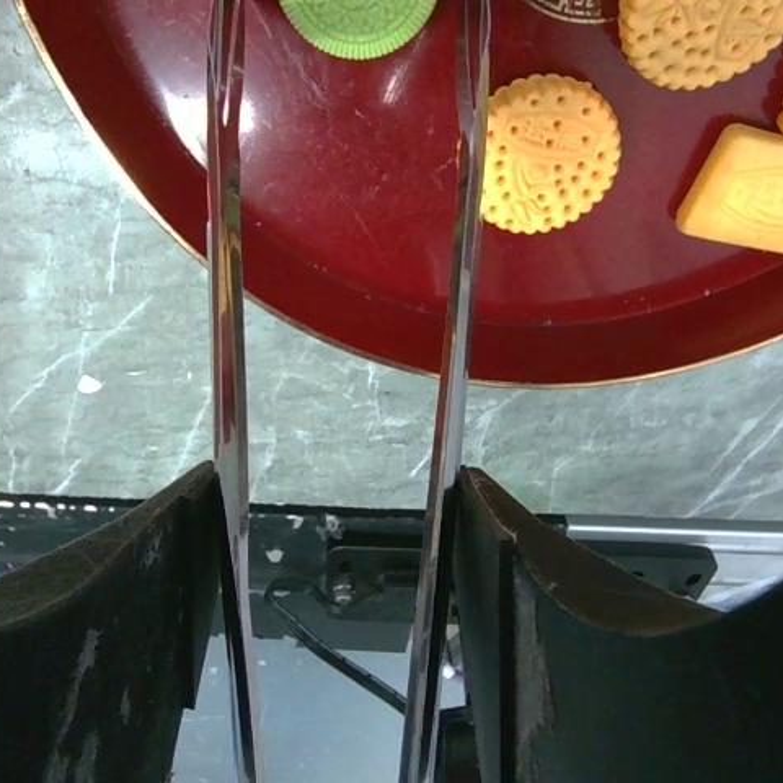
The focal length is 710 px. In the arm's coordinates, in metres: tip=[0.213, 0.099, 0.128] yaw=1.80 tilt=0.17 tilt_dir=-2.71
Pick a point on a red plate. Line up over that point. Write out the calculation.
Red plate: at (617, 300)
Going straight down, the gripper lands at: (364, 217)
Error right in the image ≈ 0.094 m
Error up in the image ≈ -0.034 m
Image right, in the arm's axes = (cos(yaw), sin(yaw)) = (cos(1.80), sin(1.80)) = (-0.227, 0.974)
Image up, in the arm's axes = (-sin(yaw), cos(yaw)) = (-0.974, -0.227)
Move = error right * image right + error up * image up = 0.094 * (-0.227, 0.974) + (-0.034) * (-0.974, -0.227) = (0.012, 0.099) m
Goal = tip + move = (0.213, 0.099) + (0.012, 0.099) = (0.225, 0.198) m
Length of the move = sqrt(0.012^2 + 0.099^2) = 0.100 m
Lined up before moving (within 0.02 m)? 0.100 >= 0.02, so no
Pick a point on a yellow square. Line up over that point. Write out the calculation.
Yellow square: at (780, 194)
Going straight down, the gripper lands at: (364, 217)
Error right in the image ≈ 0.132 m
Error up in the image ≈ 0.013 m
Image right, in the arm's axes = (cos(yaw), sin(yaw)) = (cos(1.80), sin(1.80)) = (-0.227, 0.974)
Image up, in the arm's axes = (-sin(yaw), cos(yaw)) = (-0.974, -0.227)
Move = error right * image right + error up * image up = 0.132 * (-0.227, 0.974) + 0.013 * (-0.974, -0.227) = (-0.043, 0.126) m
Goal = tip + move = (0.213, 0.099) + (-0.043, 0.126) = (0.170, 0.225) m
Length of the move = sqrt((-0.043)^2 + 0.126^2) = 0.133 m
Lined up before moving (within 0.02 m)? 0.133 >= 0.02, so no
